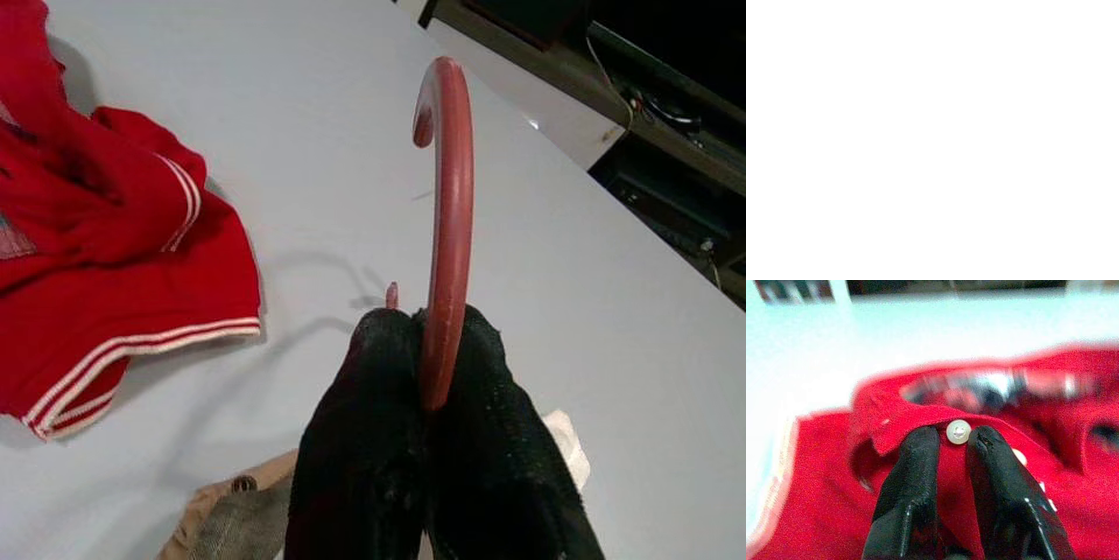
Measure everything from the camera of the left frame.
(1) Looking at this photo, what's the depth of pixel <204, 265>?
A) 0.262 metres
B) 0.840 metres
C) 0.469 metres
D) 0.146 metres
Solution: A
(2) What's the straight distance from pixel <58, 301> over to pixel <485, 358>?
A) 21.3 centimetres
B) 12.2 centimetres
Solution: A
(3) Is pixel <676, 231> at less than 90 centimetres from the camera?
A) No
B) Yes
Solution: A
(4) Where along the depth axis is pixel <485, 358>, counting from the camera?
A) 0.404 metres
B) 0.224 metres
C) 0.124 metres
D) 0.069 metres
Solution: D
